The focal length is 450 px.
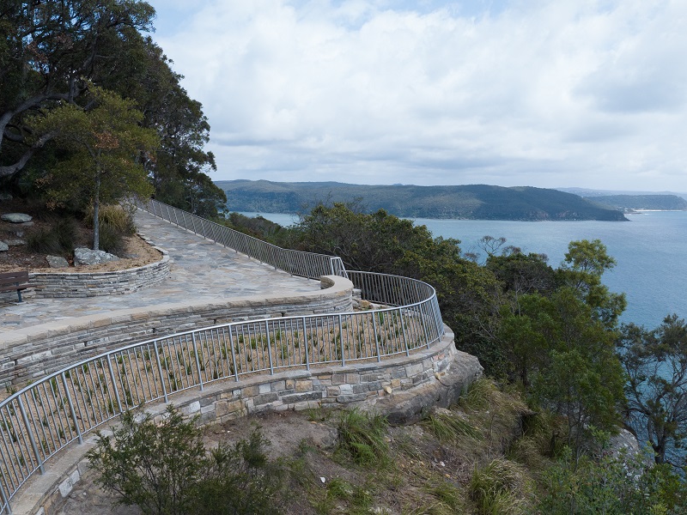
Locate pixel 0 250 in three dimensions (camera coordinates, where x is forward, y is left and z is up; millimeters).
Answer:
(11315, 9123, 193)

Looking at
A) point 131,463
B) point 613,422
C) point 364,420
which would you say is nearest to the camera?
point 131,463

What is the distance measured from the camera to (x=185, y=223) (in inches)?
837

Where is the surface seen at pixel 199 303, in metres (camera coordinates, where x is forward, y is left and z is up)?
(8.31, 2.72, -0.87)

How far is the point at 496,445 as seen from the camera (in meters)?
8.02

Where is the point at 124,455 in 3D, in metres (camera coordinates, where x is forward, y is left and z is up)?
(3.68, 1.85, -1.67)

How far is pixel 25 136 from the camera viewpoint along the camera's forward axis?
14575 mm

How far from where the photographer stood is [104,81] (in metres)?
16.4

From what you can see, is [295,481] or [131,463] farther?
[295,481]

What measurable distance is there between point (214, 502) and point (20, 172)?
1675 centimetres

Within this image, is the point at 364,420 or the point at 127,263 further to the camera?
the point at 127,263

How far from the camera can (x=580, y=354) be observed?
954cm

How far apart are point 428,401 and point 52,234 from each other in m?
11.2

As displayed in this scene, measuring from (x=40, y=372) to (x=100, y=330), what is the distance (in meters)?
1.06

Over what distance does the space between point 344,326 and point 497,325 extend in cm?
838

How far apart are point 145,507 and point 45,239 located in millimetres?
10970

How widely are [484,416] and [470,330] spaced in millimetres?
8407

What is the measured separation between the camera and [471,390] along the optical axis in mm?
9128

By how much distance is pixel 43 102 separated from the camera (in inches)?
607

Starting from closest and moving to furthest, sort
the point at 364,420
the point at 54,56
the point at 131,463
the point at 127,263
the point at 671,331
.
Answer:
1. the point at 131,463
2. the point at 364,420
3. the point at 127,263
4. the point at 54,56
5. the point at 671,331

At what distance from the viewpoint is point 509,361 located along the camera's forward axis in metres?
16.1

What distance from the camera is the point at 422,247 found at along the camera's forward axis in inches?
730

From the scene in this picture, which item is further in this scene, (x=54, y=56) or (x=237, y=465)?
(x=54, y=56)
